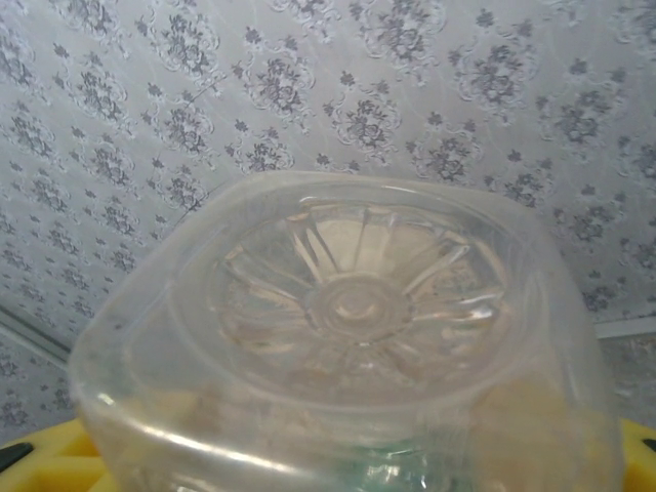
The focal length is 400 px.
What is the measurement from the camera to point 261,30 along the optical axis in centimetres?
33.0

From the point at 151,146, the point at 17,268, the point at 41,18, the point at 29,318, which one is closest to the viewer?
the point at 41,18

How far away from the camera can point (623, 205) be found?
1.309ft

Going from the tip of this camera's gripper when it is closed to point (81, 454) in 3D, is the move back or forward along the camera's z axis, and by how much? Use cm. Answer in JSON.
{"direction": "back", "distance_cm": 3.0}

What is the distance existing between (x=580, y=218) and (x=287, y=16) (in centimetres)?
35.0

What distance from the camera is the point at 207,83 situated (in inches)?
14.50

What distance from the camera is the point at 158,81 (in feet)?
1.225

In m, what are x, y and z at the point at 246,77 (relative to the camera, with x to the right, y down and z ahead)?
(-0.075, -0.153, 0.359)

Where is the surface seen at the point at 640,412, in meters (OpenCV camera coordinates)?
(0.332, 0.177, 0.424)

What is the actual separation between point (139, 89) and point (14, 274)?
0.453 meters

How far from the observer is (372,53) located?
0.331m

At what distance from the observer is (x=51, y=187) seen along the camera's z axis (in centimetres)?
48.9

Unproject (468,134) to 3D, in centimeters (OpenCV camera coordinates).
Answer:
(12.9, -10.4, 36.9)

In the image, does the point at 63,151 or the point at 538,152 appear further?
the point at 63,151

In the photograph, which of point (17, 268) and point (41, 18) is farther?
point (17, 268)

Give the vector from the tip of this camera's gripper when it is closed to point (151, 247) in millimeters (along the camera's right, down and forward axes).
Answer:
(-243, -34, 449)

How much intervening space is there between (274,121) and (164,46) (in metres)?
0.114

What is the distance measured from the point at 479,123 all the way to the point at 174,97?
28.7cm

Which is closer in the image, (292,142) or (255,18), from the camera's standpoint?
(255,18)

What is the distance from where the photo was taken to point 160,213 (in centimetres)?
49.6

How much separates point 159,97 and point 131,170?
0.353ft

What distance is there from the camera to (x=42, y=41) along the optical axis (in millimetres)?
362

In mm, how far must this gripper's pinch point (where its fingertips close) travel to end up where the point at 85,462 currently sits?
51

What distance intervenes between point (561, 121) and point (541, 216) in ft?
0.359

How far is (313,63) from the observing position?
0.343m

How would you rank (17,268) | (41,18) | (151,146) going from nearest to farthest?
1. (41,18)
2. (151,146)
3. (17,268)

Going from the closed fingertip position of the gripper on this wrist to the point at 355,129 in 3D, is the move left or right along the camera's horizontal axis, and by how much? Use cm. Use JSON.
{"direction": "right", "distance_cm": 2.3}
